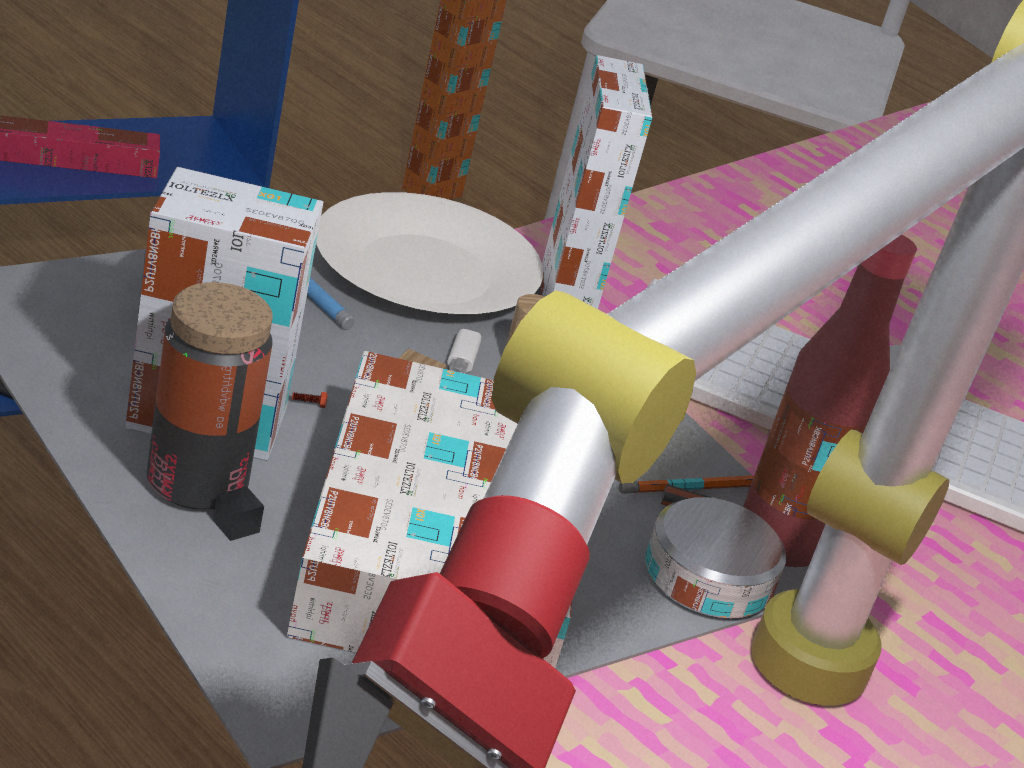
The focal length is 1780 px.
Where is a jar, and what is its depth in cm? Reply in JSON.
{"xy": [209, 393], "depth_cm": 103.5}
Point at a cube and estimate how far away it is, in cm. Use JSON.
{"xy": [238, 513], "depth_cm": 106.2}
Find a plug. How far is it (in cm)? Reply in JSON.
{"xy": [464, 351], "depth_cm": 128.1}
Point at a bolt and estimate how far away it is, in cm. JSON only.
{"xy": [311, 398], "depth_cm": 120.2}
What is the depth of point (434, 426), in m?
1.11
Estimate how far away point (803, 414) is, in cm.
111.5
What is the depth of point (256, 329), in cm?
102.8
